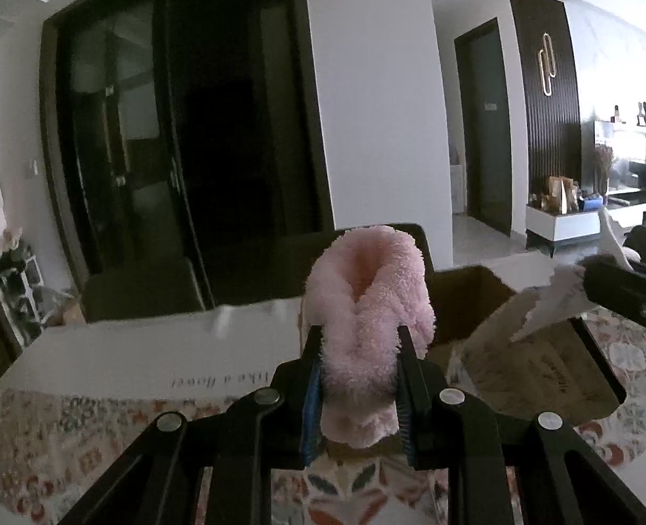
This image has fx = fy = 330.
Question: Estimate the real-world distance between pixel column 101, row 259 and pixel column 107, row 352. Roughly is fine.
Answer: 1.3 meters

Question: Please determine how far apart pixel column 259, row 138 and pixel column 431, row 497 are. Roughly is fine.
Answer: 1.6 meters

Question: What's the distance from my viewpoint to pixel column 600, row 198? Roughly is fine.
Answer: 2.0 meters

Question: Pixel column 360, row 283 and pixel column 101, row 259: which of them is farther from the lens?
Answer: Pixel column 101, row 259

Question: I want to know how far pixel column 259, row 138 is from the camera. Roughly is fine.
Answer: 1.5 meters

